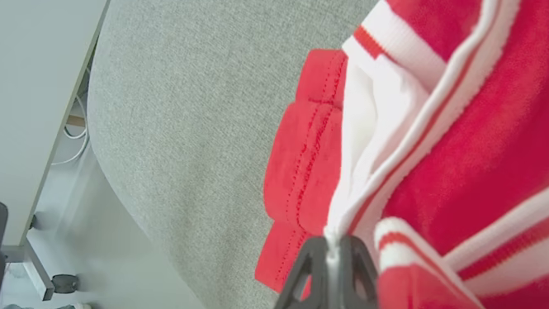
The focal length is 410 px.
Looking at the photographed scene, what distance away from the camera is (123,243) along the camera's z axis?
102.4 centimetres

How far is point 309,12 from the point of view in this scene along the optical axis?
8.46 inches

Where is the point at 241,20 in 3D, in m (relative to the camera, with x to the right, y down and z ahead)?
(-0.018, -0.078, 0.256)

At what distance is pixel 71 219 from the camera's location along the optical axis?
123.6cm

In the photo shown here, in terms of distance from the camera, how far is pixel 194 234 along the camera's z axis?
28.2 cm

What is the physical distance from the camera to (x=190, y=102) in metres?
0.290

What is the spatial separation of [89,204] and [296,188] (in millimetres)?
1113

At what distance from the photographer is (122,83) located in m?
0.368

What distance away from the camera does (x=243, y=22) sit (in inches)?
10.04

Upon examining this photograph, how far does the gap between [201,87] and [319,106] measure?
0.381 ft

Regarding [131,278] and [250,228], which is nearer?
[250,228]

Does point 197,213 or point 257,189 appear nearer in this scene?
point 257,189

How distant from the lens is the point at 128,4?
15.04 inches

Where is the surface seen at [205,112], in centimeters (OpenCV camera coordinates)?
(-4.3, -2.6, 27.7)

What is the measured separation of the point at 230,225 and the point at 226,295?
4.4 cm

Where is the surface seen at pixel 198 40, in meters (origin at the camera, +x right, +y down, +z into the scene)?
(-0.048, -0.073, 0.289)

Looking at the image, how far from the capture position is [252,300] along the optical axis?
234mm

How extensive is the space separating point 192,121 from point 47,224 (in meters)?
1.257

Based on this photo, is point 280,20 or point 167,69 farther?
point 167,69

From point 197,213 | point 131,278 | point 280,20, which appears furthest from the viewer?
point 131,278

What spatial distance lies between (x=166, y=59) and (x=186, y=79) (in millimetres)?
34

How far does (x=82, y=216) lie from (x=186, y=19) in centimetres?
103.2

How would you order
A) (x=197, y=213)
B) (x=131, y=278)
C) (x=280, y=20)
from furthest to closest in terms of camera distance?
(x=131, y=278)
(x=197, y=213)
(x=280, y=20)
